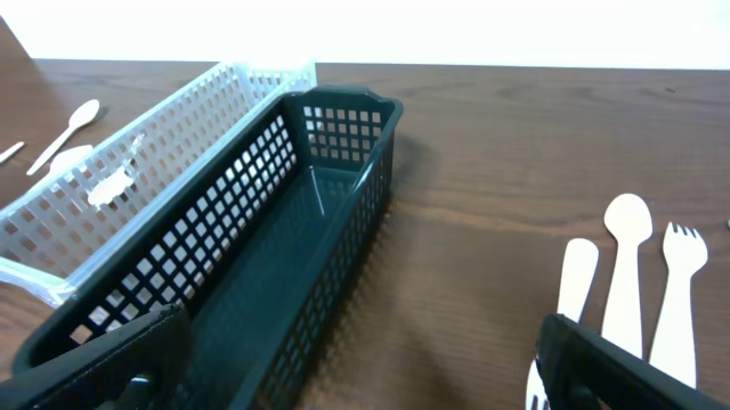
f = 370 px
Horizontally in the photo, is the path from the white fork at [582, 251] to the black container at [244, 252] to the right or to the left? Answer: Left
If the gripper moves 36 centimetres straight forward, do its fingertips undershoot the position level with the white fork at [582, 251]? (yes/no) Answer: No
